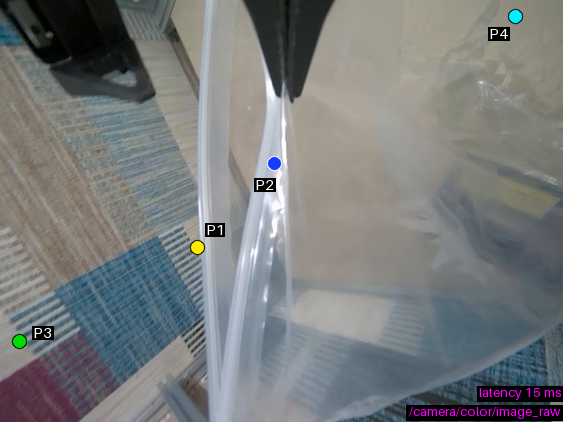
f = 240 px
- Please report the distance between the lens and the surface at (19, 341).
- 39.2 cm
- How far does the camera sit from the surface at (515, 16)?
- 23.8 cm
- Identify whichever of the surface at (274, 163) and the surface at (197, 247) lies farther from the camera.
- The surface at (197, 247)
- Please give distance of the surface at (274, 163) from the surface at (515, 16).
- 31.7 cm
